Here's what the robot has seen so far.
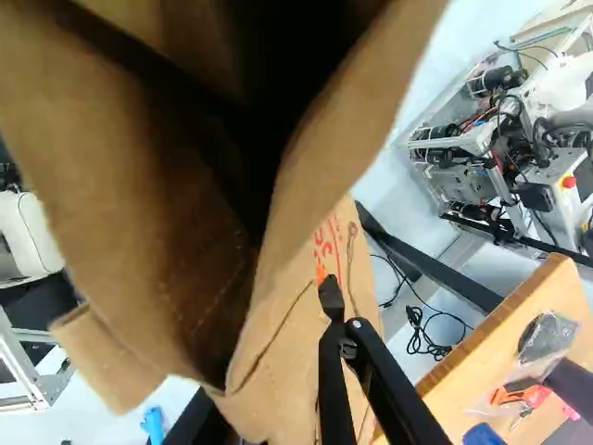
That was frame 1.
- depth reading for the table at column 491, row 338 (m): 0.336
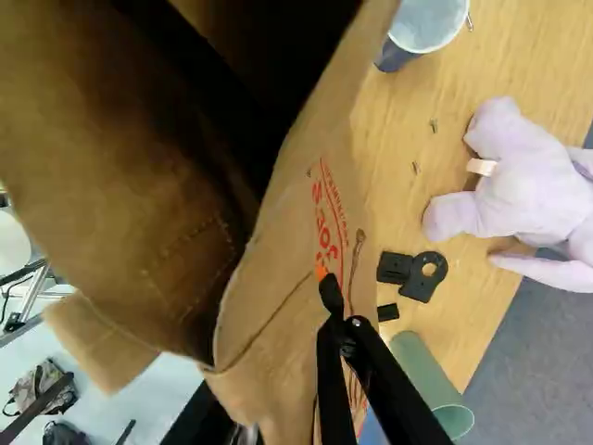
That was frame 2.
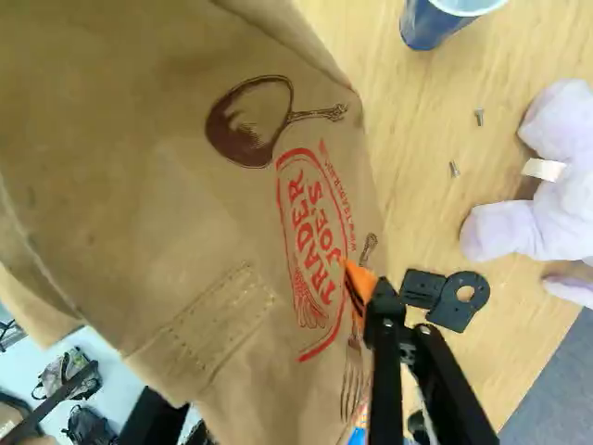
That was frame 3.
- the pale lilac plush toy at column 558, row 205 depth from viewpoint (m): 0.221
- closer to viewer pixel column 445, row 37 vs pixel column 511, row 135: pixel column 445, row 37
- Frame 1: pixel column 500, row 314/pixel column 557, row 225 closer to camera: pixel column 500, row 314
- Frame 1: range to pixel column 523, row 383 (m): 0.387
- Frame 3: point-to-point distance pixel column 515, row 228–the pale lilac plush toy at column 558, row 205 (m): 0.047
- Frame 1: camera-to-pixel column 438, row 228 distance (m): 1.079
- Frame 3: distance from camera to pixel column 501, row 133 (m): 0.286
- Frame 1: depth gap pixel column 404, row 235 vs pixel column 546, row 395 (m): 0.632
